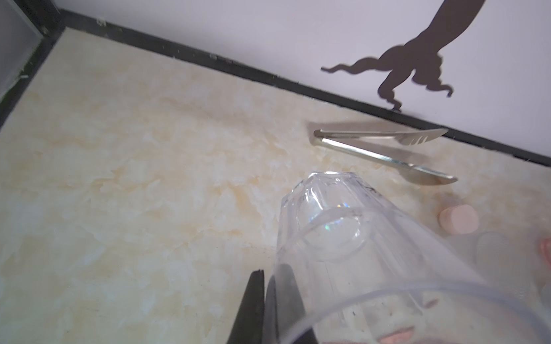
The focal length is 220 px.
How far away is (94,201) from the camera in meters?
0.271

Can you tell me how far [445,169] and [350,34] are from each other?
0.297m

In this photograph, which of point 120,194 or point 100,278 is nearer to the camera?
point 100,278

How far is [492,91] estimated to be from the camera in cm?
40.3

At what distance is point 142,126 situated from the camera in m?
0.308

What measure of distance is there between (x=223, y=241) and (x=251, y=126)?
166 millimetres

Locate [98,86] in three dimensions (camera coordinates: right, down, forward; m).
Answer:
(-0.258, -0.117, 0.307)

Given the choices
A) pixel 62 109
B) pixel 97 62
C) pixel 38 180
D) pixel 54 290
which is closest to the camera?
pixel 54 290

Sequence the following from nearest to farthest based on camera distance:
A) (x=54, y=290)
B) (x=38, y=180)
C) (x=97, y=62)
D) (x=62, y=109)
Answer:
(x=54, y=290) < (x=38, y=180) < (x=62, y=109) < (x=97, y=62)

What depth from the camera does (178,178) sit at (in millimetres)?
303

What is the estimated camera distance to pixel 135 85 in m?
0.321

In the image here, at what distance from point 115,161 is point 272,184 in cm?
21.6

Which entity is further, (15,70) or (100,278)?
(15,70)

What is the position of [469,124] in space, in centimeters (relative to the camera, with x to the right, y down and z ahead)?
(41.2, -9.6, 47.8)

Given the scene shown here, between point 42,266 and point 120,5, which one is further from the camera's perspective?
point 120,5

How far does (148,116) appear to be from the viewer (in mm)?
315

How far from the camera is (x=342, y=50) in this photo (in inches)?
14.13

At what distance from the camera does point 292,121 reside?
37.2cm

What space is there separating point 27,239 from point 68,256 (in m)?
0.046

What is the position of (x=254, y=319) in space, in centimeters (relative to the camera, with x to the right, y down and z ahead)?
(-0.6, 4.1, 6.9)

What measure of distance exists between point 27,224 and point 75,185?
57 millimetres

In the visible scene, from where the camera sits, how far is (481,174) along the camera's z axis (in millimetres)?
448

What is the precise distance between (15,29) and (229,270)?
0.459 metres
